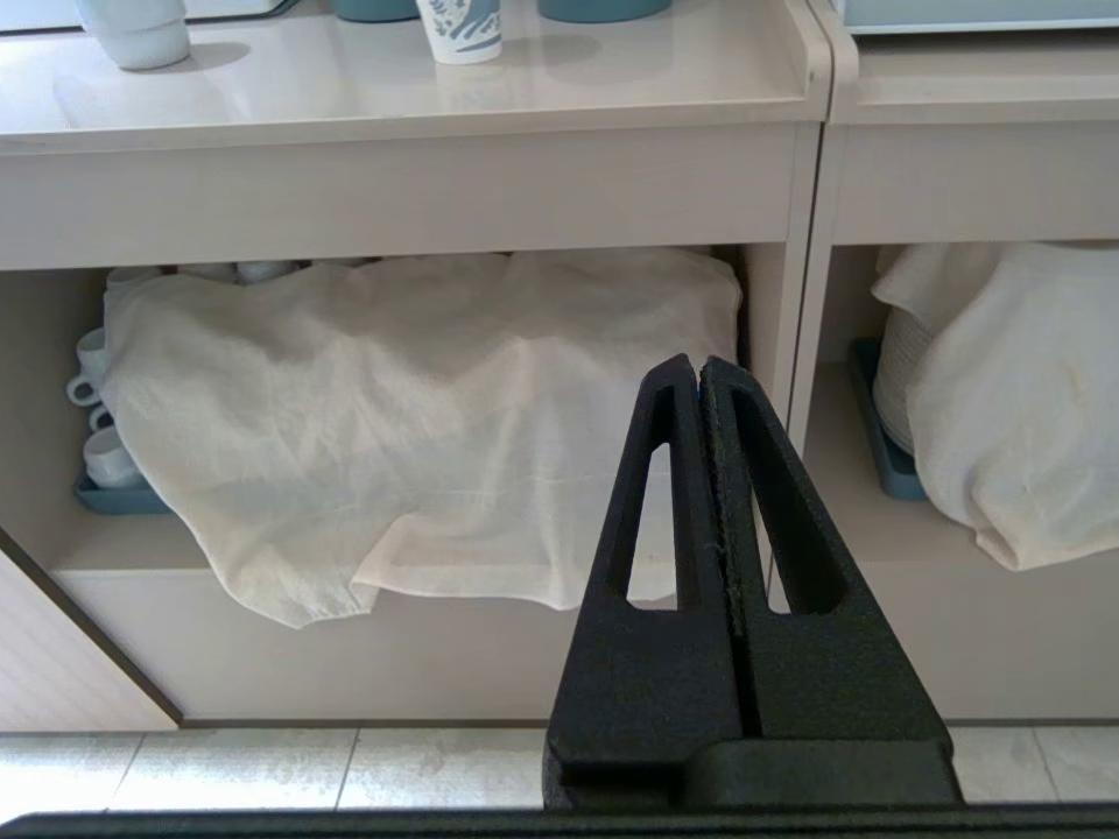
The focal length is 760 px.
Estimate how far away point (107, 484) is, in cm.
89.3
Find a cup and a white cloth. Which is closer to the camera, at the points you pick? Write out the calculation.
Cup: pixel (112, 467), depth: about 88.4 cm
White cloth: pixel (377, 409), depth: about 79.9 cm
Depths: 79.9 < 88.4
Closer: white cloth
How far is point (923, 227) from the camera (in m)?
0.543
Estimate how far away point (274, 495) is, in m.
0.850
